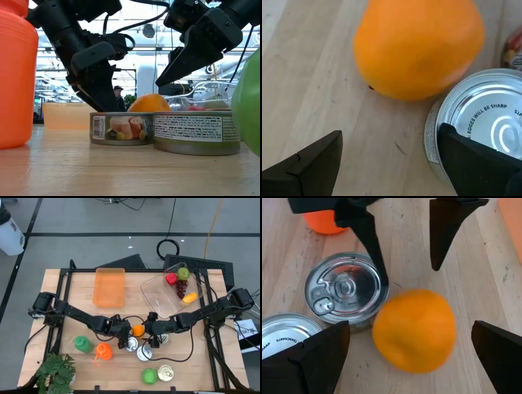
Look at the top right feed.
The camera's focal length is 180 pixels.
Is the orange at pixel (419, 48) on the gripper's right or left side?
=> right
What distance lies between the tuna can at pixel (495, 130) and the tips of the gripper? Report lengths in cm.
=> 6 centimetres
